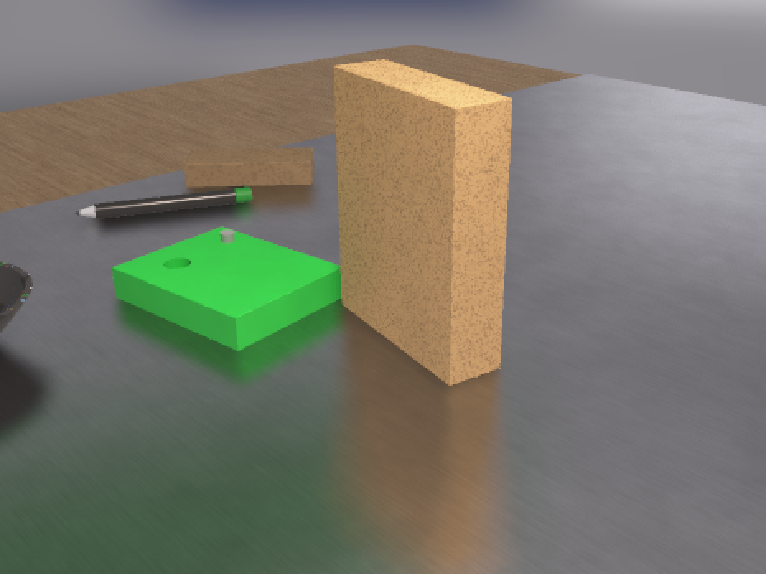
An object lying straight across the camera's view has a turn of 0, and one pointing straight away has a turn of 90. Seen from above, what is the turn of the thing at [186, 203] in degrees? 18 deg
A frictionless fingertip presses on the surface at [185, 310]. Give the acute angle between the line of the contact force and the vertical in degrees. 90 deg
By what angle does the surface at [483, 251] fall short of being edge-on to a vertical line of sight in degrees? 0 deg
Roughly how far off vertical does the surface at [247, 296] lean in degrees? 90 deg
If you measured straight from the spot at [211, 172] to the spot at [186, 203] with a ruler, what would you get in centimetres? 6.2cm
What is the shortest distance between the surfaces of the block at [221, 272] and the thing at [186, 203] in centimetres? 10.2cm
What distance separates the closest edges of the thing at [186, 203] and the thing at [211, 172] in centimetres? 3.4cm
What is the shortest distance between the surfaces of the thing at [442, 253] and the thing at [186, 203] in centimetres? 21.2cm
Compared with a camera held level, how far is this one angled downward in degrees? 25 deg
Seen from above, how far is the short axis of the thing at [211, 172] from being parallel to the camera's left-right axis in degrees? 88 deg
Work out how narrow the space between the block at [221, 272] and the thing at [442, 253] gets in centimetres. 0.7cm
